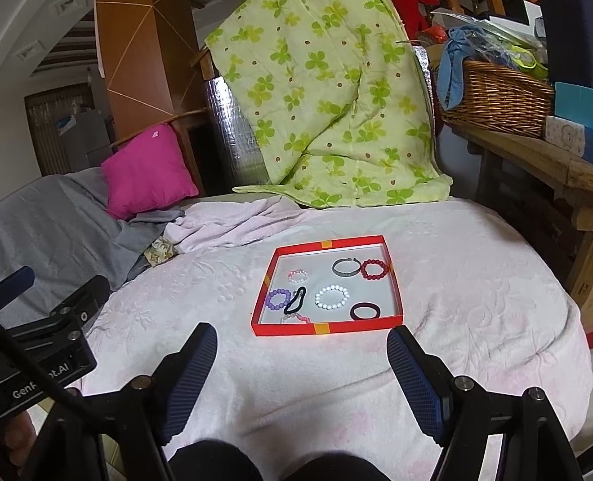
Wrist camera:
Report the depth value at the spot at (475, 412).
Looks like 0.057 m.
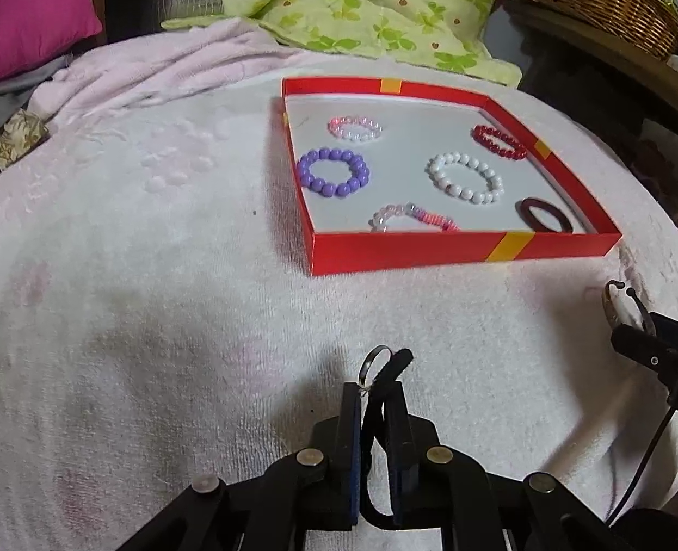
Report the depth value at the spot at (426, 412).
Looks like 0.141 m.
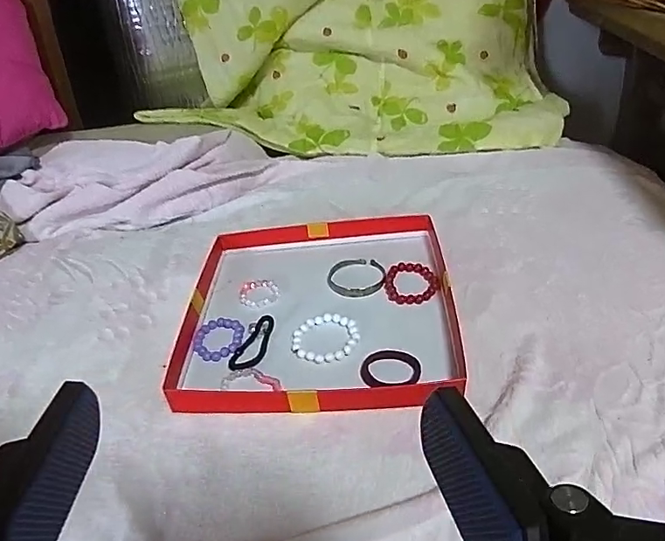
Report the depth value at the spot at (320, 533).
Looks like 0.357 m.
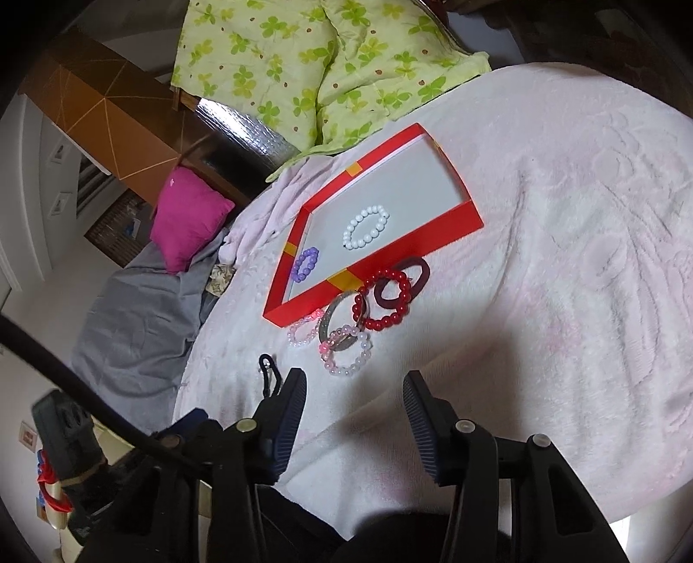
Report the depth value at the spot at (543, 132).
Looks like 0.195 m.
